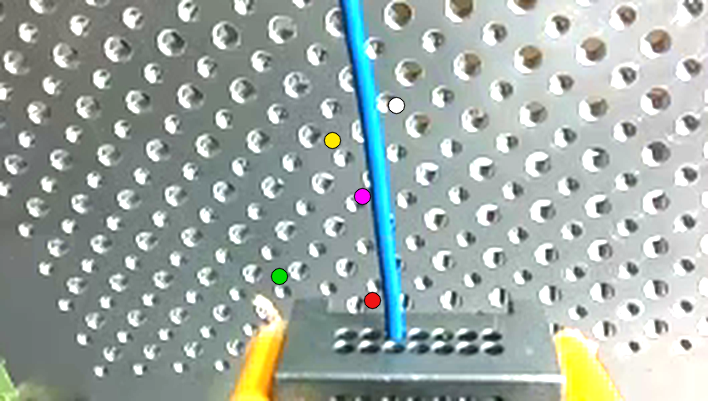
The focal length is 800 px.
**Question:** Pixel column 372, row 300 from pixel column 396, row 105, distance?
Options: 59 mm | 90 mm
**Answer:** 90 mm

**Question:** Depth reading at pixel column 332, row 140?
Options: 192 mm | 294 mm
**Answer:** 294 mm

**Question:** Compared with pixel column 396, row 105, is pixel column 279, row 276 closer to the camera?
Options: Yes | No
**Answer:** No

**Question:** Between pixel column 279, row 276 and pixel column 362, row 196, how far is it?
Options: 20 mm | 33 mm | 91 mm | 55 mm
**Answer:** 55 mm

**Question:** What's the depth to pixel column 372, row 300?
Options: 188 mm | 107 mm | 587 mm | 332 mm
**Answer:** 332 mm

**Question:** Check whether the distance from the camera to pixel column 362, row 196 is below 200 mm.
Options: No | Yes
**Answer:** No

